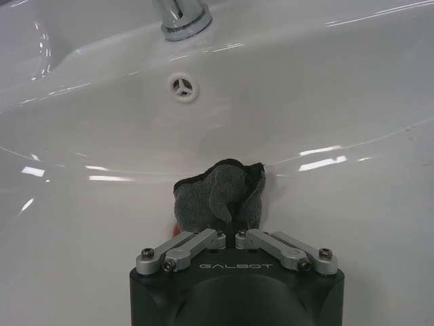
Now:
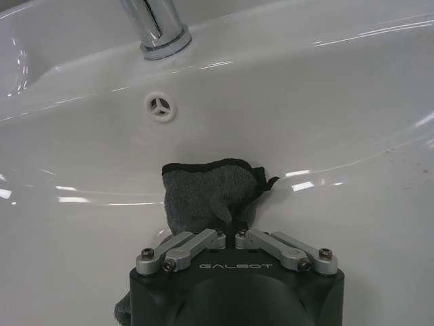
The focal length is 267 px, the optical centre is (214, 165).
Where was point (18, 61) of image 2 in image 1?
[41, 44]
